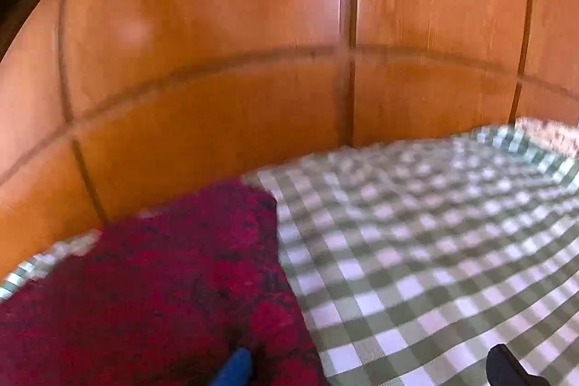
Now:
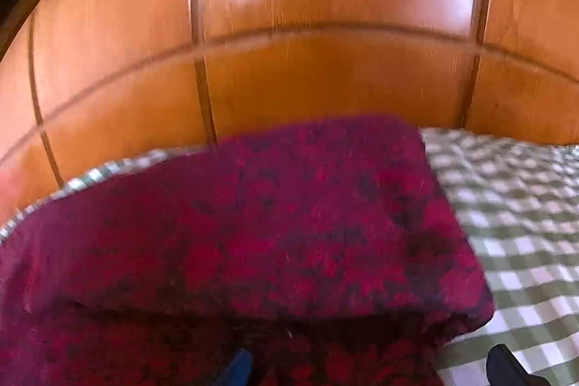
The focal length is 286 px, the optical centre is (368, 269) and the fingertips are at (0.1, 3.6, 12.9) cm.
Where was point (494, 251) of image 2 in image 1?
[368, 309]
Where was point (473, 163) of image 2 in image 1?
[351, 191]
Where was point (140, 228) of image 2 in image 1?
[35, 359]
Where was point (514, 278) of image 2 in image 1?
[396, 337]
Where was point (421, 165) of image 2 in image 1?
[256, 249]
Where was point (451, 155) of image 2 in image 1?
[323, 190]
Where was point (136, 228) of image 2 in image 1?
[33, 358]
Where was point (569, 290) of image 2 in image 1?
[472, 328]
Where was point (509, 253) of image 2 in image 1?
[390, 304]
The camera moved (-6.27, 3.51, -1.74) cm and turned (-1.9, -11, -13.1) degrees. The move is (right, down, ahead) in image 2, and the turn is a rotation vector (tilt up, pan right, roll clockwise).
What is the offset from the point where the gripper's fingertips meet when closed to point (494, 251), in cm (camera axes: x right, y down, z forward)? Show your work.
Match in image 1: (368, 309)
Lens distortion: too large to triangulate
Depth by eye: about 19.6 cm
Right of the camera: about 9.3 cm
Down from the camera: about -1.3 cm
From the fingertips = (right, down, depth) - fingertips = (9.3, -1.3, 19.6) - (0.1, 3.6, 12.9) = (9.2, -4.9, 6.7) cm
Between the fingers? no
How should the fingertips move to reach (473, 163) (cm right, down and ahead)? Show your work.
Match in image 1: (351, 191)
Lens distortion: too large to triangulate
Depth by eye: about 29.2 cm
Right of the camera: about 11.9 cm
Down from the camera: about -12.0 cm
From the fingertips = (right, down, depth) - fingertips = (11.9, -12.0, 29.2) - (0.1, 3.6, 12.9) = (11.8, -15.6, 16.3) cm
Between the fingers? no
